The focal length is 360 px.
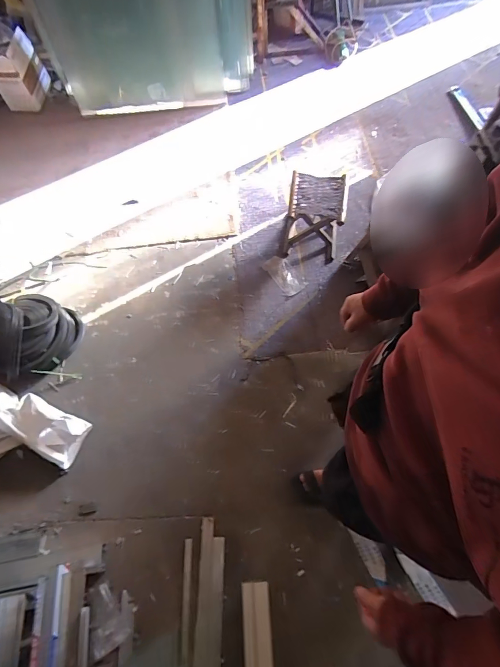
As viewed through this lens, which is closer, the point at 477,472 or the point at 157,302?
the point at 477,472

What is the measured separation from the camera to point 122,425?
135.2cm

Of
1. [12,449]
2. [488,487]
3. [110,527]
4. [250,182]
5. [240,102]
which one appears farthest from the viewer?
[240,102]

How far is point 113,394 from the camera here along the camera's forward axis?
4.576 feet

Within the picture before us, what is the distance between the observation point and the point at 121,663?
40.50 inches

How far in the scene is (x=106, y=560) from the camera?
1.166 metres

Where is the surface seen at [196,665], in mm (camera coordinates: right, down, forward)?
(-159, 981, 1056)

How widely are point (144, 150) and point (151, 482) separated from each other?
1744 millimetres

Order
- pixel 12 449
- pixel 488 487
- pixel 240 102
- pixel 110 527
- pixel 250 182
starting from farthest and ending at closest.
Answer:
pixel 240 102 > pixel 250 182 > pixel 12 449 > pixel 110 527 > pixel 488 487

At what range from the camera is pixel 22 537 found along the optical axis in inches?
47.45

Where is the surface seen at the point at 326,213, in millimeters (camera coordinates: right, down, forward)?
(308, -481, 1431)

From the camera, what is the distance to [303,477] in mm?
1236

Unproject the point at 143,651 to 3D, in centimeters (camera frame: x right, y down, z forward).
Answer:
(-31.3, 93.7, 105.2)

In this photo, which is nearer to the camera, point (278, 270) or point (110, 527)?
point (110, 527)

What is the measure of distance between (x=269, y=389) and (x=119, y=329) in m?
0.689

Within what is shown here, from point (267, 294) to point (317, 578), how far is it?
1.045 m

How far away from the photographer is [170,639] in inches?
42.55

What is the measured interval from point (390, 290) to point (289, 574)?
0.975 meters

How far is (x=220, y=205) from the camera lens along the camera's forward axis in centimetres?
175.2

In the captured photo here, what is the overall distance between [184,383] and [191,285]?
447mm

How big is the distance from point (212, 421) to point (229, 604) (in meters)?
0.563

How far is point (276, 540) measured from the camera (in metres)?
1.175

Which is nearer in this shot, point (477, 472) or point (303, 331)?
point (477, 472)
